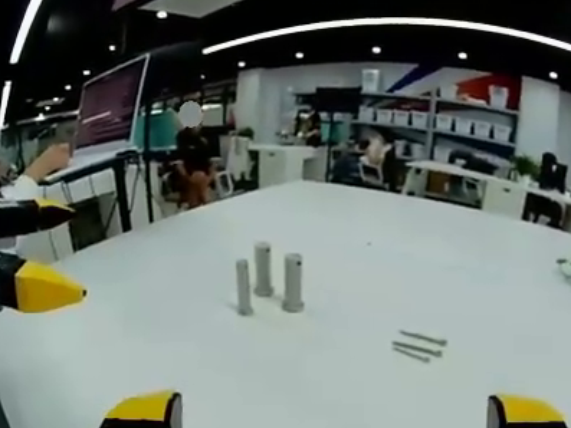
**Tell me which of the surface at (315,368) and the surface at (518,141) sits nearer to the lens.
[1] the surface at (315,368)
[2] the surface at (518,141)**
[1]

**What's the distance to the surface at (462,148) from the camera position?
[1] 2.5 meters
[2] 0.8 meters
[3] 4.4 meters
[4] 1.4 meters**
[3]

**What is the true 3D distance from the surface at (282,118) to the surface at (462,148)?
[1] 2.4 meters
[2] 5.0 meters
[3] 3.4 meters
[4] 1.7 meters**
[3]

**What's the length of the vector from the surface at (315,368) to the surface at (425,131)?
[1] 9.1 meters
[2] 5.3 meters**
[2]

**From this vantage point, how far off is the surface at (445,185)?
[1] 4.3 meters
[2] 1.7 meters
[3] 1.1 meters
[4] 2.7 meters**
[1]

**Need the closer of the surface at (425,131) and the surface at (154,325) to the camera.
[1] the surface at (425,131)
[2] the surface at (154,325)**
[2]

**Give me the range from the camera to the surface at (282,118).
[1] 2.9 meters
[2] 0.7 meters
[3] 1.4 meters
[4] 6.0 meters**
[4]

